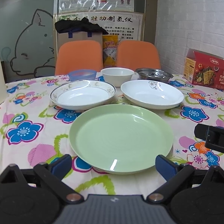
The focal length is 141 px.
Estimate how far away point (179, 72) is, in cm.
101.0
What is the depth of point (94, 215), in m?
0.048
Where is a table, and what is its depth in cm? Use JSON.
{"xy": [23, 132], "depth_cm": 25.1}
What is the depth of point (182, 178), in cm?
7.5
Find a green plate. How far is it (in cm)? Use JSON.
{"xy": [121, 136], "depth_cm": 25.8}
